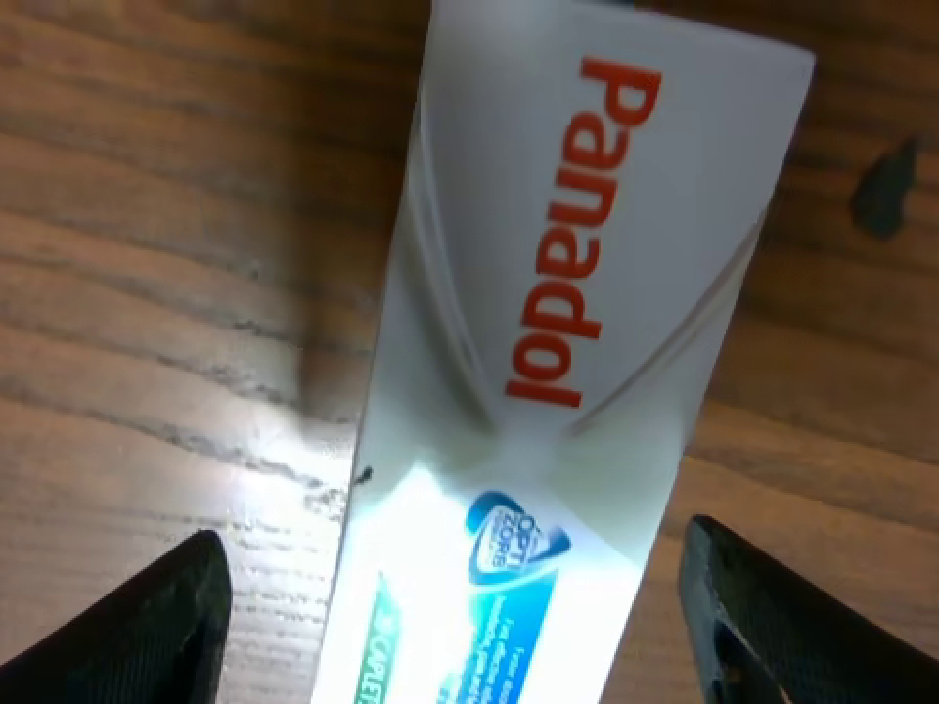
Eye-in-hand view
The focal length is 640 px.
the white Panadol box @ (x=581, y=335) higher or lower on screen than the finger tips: higher
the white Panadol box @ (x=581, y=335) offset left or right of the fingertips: 2.0 cm right
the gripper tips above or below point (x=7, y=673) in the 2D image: above
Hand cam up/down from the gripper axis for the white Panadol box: up
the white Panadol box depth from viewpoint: 9.0 cm
